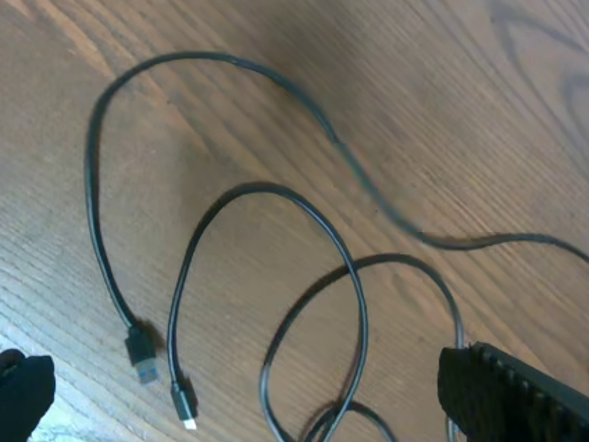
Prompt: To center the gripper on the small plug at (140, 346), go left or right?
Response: left

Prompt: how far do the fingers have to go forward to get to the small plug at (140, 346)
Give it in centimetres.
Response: 14.8

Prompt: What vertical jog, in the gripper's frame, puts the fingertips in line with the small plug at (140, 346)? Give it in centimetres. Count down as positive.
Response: 12.7

